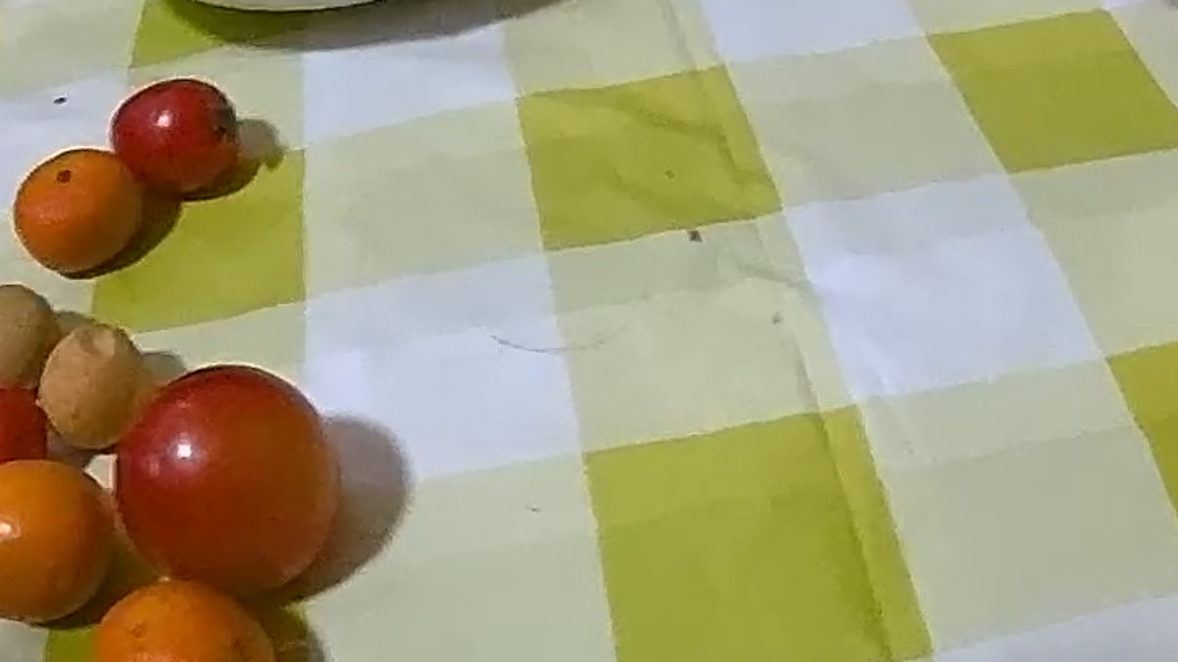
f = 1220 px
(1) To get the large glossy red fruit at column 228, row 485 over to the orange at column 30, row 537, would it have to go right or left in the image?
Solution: Left.
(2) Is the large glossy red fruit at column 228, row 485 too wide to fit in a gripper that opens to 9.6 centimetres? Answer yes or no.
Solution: No.
